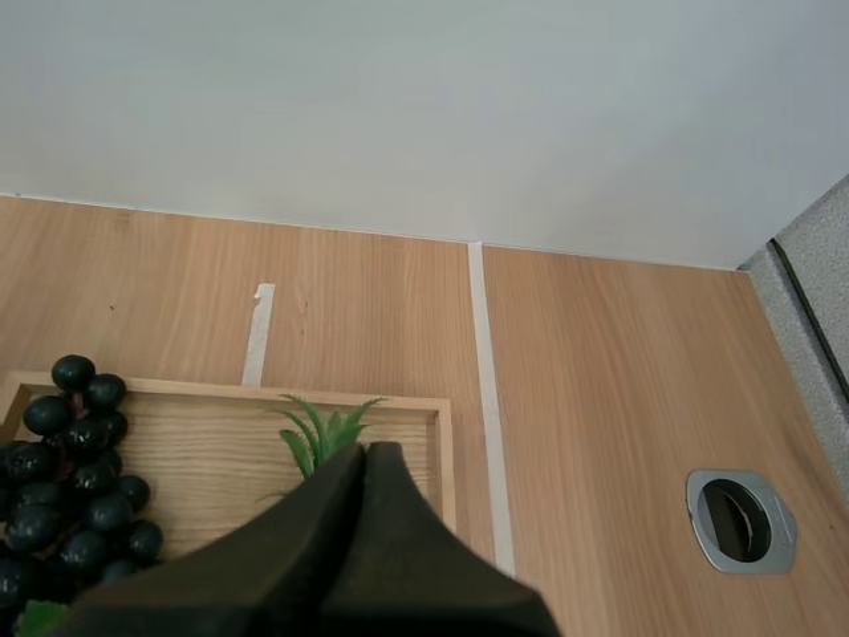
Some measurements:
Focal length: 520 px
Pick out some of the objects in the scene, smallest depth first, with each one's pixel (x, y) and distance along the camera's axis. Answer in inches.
dark grape bunch: [68, 511], 9.6 in
wooden tray: [207, 454], 12.0 in

